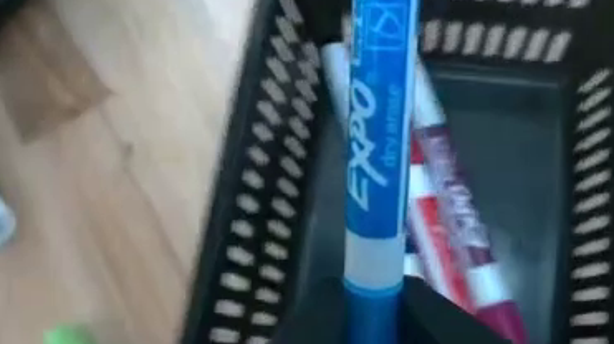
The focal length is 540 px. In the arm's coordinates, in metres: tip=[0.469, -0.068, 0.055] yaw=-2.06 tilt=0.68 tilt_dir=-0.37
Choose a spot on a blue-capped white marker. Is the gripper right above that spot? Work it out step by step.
Blue-capped white marker: pixel (371, 151)
Spot straight below the gripper: (372, 295)
Error right in the picture ~ 0.000 m
Error up in the picture ~ 0.018 m
Picture right, in the arm's axes = (cos(yaw), sin(yaw)) = (cos(-2.06), sin(-2.06)) = (-0.470, -0.883)
Picture up, in the arm's axes = (-sin(yaw), cos(yaw)) = (0.883, -0.470)
Move = error right * picture right + error up * picture up = 0.000 * (-0.470, -0.883) + 0.018 * (0.883, -0.470) = (0.016, -0.008) m
Target = tip + move = (0.469, -0.068) + (0.016, -0.008) = (0.485, -0.076) m
Distance to move = sqrt(0.016**2 + (-0.008)**2) = 0.018 m
Lined up (within 0.02 m)? 0.018 < 0.02, so yes
